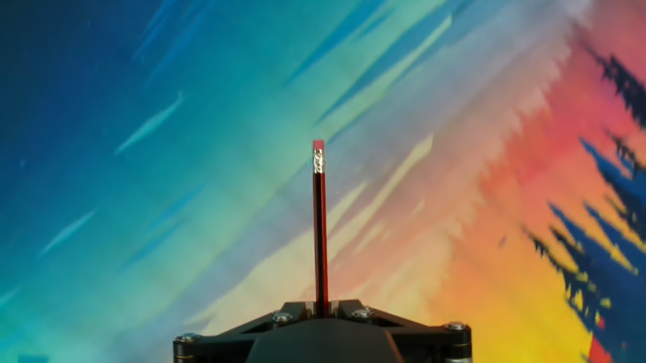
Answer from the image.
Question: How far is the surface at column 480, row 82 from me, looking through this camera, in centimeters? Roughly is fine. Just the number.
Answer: 31

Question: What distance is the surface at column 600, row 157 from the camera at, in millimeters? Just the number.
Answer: 307

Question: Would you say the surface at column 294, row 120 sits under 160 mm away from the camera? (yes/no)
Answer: No.

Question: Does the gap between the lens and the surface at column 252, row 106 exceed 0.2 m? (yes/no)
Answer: Yes.

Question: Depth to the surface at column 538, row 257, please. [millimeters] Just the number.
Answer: 315

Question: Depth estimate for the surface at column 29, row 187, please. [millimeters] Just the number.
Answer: 325

